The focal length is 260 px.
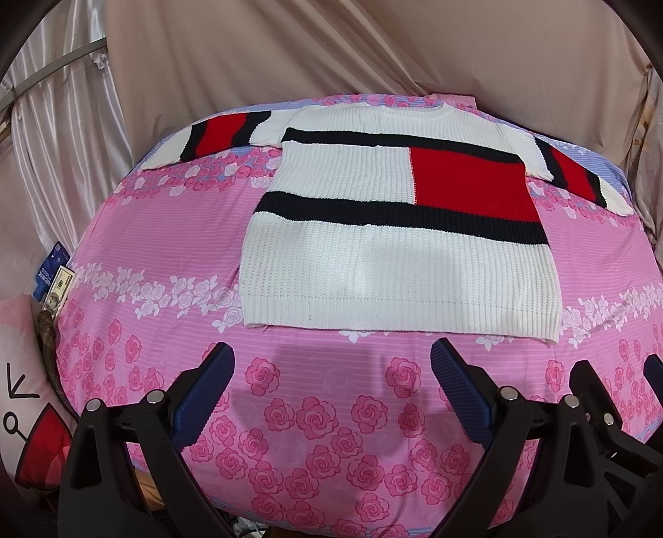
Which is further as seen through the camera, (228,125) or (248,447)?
(228,125)

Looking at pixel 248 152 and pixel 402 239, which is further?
pixel 248 152

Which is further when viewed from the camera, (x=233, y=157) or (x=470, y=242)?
(x=233, y=157)

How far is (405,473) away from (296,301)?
20.6 centimetres

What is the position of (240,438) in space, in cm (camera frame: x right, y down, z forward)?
(-8.8, 16.4, 20.0)

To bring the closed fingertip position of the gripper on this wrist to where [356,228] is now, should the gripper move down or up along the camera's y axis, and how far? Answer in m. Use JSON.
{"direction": "up", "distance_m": 0.085}

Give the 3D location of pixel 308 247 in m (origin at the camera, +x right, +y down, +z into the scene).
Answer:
(-0.026, -0.027, 0.292)

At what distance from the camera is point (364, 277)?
0.883 feet

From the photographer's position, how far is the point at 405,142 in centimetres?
40.2

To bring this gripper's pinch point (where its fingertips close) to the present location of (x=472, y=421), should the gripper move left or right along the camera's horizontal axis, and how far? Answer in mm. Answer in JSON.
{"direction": "right", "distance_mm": 49}

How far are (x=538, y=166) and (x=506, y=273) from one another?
12.95 inches

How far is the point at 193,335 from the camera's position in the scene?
0.859ft

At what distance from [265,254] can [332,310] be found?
0.335ft

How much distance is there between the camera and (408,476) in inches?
6.64

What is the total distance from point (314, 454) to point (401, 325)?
0.496 feet

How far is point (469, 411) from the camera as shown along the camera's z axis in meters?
0.07

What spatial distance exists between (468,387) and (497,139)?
547 mm

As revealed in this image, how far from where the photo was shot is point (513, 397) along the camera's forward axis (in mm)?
61

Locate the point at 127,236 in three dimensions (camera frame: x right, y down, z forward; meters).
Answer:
(-0.390, -0.065, 0.371)

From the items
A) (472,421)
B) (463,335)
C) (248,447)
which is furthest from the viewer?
(463,335)

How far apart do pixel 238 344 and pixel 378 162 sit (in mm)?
329

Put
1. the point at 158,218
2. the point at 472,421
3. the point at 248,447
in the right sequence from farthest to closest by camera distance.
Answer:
the point at 158,218 → the point at 248,447 → the point at 472,421

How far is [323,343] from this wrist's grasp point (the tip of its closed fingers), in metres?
0.13

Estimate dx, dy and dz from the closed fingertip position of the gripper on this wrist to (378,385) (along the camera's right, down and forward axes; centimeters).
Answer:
(4.6, 7.4, 9.3)

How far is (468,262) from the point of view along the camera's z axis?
266 mm

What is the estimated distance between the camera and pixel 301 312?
0.26 m

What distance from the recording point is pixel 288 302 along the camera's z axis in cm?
26.3
